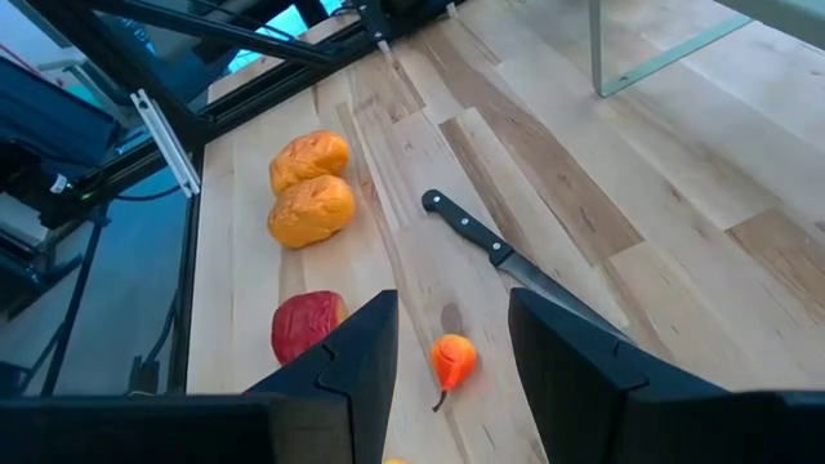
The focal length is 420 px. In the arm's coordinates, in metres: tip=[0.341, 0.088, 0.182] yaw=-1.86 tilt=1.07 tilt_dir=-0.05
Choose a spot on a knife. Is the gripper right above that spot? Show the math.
Knife: pixel (508, 259)
Where the gripper would land: (570, 445)
Offset right in the image ≈ -0.018 m
Offset up in the image ≈ 0.131 m
Image right, in the arm's axes = (cos(yaw), sin(yaw)) = (cos(-1.86), sin(-1.86)) = (-0.285, -0.958)
Image up, in the arm's axes = (-sin(yaw), cos(yaw)) = (0.958, -0.285)
Move = offset right * image right + offset up * image up = -0.018 * (-0.285, -0.958) + 0.131 * (0.958, -0.285) = (0.131, -0.020) m
New position = tip + move = (0.341, 0.088) + (0.131, -0.020) = (0.472, 0.068) m
Distance to move = sqrt(0.131^2 + (-0.020)^2) = 0.133 m
Lined up (within 0.02 m)? 0.133 >= 0.02, so no
